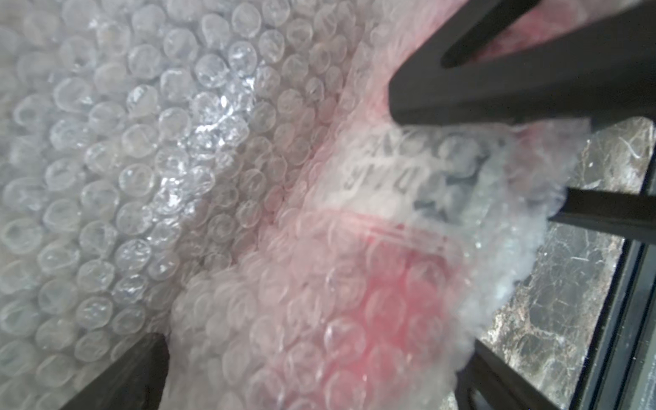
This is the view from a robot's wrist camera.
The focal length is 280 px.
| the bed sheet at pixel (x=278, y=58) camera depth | Bed sheet not visible. |
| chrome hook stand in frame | No. |
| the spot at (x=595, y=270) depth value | 19.9 centimeters. |
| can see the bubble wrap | Yes. |
